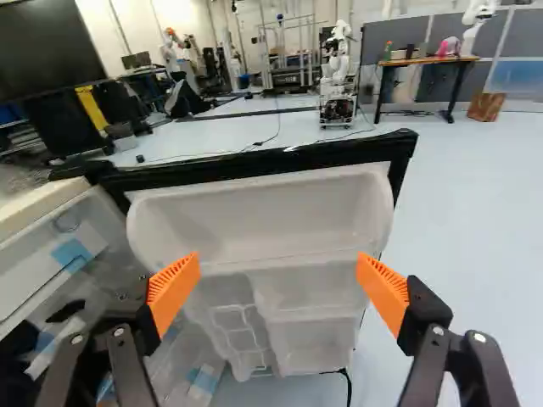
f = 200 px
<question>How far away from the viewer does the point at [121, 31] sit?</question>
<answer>5.12 metres</answer>
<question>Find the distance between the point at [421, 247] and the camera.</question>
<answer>1.13 metres</answer>
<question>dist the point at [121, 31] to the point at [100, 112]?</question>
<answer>3.54 metres</answer>
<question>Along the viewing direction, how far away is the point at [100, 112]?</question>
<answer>3.50 metres</answer>
